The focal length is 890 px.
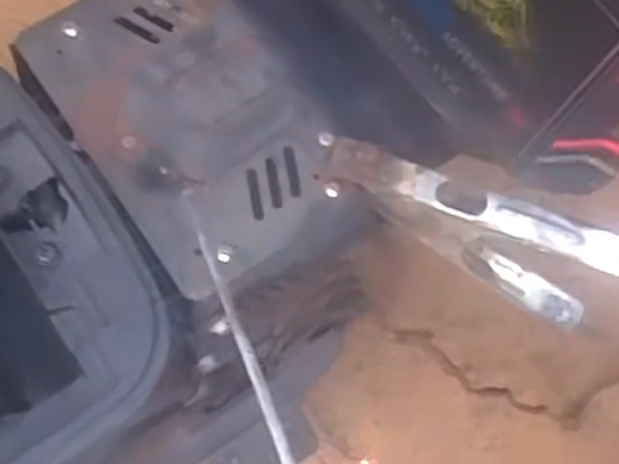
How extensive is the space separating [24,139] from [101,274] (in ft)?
0.333

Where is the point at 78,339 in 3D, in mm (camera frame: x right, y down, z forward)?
(-134, 62, 505)

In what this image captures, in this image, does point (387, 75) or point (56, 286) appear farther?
point (387, 75)

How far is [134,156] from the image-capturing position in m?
0.548

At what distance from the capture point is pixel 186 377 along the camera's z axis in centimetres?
60.8

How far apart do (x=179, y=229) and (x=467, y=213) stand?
0.586 ft

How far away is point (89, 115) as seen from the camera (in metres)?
0.554

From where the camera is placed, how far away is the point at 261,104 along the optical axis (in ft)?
1.878

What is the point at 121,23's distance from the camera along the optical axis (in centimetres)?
58.9

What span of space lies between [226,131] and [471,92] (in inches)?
6.07

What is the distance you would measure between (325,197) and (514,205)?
11.5cm

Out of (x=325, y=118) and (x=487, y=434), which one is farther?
(x=487, y=434)

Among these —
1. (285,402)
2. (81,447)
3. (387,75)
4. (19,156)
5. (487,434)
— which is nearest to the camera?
(81,447)

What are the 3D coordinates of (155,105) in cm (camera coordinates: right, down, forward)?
(-9.8, -8.0, 56.0)

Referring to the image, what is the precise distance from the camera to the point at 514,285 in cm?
59.9

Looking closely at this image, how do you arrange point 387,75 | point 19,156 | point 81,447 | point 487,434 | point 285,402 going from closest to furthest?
point 81,447, point 19,156, point 387,75, point 285,402, point 487,434

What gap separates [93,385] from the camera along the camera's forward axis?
49.6cm

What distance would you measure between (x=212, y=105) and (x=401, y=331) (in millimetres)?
650

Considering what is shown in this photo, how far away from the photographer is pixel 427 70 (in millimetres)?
526

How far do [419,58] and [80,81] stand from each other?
0.214 meters

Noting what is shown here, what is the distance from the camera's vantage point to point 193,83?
1.864ft

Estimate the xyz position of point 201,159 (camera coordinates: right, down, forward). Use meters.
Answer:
(-0.068, -0.045, 0.554)

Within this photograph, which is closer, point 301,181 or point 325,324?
point 301,181
